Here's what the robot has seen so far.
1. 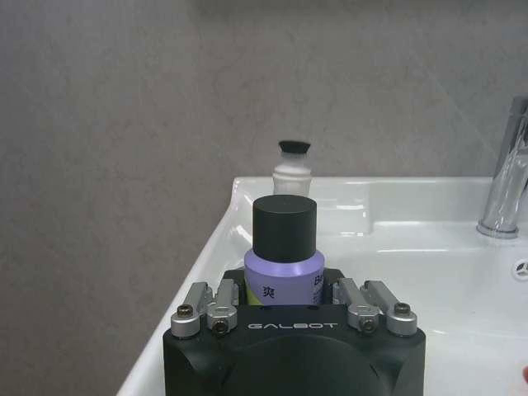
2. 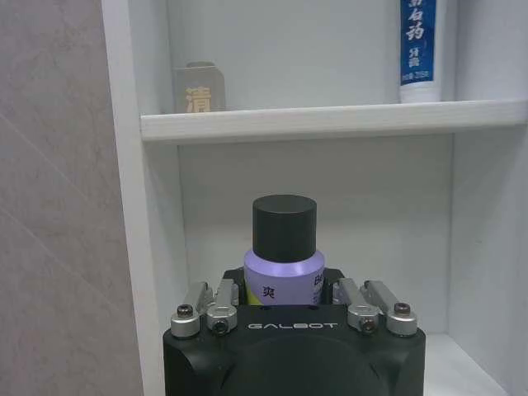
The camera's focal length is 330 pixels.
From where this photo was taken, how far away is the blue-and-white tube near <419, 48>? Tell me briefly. Depth: 10.9 inches.
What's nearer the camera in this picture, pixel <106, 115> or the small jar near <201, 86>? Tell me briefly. The small jar near <201, 86>, it seems.
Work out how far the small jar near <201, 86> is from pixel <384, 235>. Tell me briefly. Roughly 8.9 inches in a straight line.
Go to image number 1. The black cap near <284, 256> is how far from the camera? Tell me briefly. 7.2 inches from the camera.
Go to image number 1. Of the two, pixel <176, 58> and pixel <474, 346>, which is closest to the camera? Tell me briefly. Pixel <474, 346>.
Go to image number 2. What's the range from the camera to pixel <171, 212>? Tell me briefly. Looks like 10.9 inches.
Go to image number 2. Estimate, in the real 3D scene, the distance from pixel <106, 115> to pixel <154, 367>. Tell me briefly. About 9.2 inches.
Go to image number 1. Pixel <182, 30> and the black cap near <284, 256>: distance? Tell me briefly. I'd say 17.4 inches.
